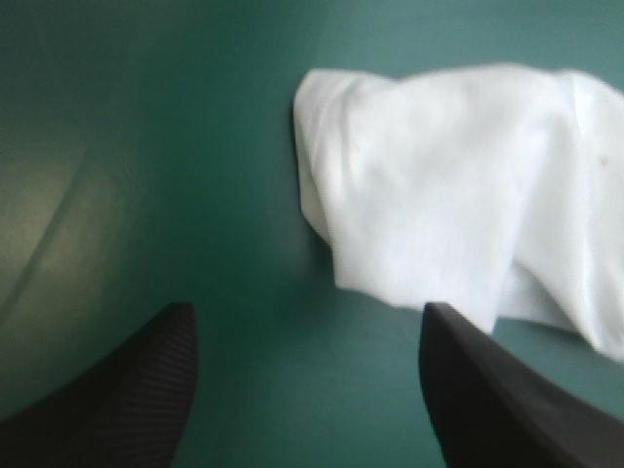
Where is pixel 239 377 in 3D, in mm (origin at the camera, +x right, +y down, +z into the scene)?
(-26, 64, 184)

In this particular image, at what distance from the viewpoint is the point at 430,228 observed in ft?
0.586

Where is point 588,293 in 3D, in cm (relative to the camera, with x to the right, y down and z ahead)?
(10.9, 3.3, 18.9)

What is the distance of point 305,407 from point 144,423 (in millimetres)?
110

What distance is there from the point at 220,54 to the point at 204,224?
0.067 meters

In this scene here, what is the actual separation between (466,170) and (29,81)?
0.163 meters

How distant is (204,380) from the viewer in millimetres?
182

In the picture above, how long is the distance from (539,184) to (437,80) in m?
0.055

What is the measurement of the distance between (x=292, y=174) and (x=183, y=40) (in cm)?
6.6

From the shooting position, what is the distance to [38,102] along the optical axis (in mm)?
178

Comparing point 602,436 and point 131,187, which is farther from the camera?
point 131,187

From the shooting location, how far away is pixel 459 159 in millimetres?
179

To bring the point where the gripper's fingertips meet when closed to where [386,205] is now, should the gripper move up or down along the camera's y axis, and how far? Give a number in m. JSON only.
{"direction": "up", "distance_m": 0.033}

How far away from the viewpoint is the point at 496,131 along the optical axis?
17.9 cm

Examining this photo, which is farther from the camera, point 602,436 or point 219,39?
point 219,39

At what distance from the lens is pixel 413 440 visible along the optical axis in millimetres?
192

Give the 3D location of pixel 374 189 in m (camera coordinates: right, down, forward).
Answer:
(0.025, -0.008, 0.178)

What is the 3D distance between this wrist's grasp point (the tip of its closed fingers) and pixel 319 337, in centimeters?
7.1

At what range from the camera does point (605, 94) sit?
19.7cm

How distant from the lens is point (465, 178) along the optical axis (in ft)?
0.584

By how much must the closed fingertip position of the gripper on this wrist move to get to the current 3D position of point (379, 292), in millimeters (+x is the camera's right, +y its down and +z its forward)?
(25, -1, 59)

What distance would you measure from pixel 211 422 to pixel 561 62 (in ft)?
0.674

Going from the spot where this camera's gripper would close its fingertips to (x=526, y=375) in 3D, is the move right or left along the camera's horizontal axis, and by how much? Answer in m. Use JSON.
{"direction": "right", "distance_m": 0.036}

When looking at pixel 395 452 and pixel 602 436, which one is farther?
pixel 395 452

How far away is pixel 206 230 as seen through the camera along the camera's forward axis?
0.184m
